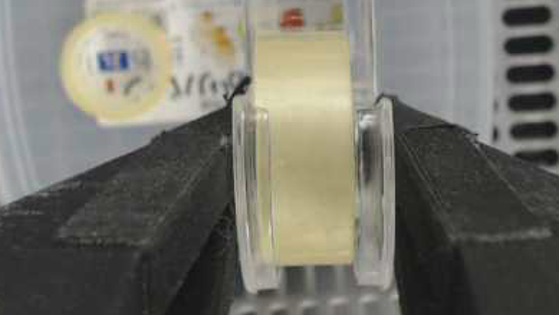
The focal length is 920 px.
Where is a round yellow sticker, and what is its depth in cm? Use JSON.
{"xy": [115, 66], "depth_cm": 36.9}
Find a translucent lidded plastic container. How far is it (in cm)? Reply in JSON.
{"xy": [33, 2], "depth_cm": 36.4}
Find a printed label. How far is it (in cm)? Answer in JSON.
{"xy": [200, 38], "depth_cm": 36.9}
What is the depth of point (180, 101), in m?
0.372
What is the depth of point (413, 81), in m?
0.377
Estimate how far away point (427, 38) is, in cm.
37.3
